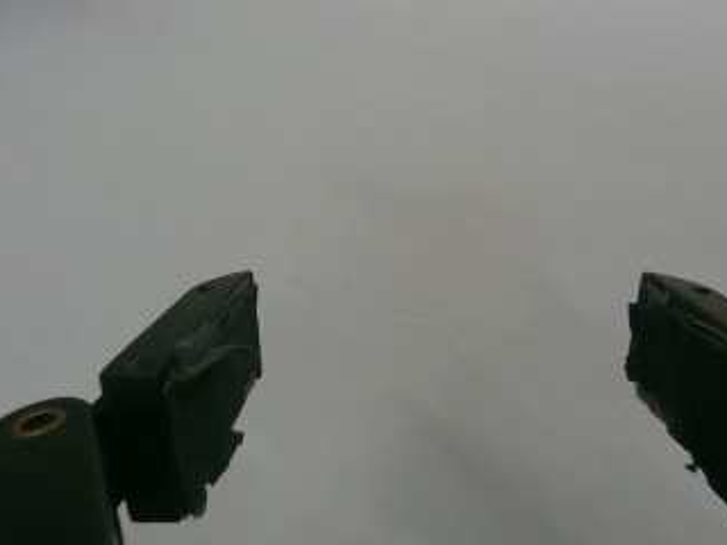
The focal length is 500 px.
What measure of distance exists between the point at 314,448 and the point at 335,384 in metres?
0.020

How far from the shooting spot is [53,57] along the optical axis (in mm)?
247

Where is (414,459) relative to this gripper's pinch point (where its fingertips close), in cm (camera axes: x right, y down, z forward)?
(-0.2, 4.9, 3.5)

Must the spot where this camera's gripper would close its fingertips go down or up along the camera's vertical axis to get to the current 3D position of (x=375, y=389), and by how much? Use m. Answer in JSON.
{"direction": "down", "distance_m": 0.031}

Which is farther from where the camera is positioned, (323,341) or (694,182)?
(694,182)

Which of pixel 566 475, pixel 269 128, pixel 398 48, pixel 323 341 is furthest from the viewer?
pixel 398 48

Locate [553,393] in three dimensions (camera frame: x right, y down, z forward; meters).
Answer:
(0.062, 0.039, 0.156)

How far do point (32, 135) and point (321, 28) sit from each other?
142 mm

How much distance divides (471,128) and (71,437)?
0.197m

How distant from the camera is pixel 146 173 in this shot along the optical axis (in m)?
0.206

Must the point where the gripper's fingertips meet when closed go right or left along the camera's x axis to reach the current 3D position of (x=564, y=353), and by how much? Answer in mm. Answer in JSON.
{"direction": "right", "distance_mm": 51}

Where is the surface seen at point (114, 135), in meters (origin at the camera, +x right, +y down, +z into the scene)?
(-0.105, -0.059, 0.218)

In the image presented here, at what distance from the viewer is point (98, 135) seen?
21.8 centimetres

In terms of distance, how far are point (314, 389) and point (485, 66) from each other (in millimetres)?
180

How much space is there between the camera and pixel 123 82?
0.236 metres

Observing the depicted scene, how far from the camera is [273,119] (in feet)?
0.730

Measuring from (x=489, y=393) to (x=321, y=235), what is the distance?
84 millimetres

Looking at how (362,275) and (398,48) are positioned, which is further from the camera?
(398,48)

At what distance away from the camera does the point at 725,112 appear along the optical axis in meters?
0.227

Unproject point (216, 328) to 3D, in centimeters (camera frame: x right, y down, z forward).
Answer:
(-2.4, 0.9, 8.2)

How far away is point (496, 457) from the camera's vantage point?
146 mm

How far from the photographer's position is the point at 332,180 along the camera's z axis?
203 millimetres

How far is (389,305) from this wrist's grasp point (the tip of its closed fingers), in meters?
0.063

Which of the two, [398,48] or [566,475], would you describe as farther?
[398,48]

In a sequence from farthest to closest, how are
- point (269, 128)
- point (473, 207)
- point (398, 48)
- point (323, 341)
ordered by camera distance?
point (398, 48) → point (269, 128) → point (473, 207) → point (323, 341)

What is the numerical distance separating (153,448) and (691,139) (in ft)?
0.816

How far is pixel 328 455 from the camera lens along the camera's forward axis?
14.8 centimetres
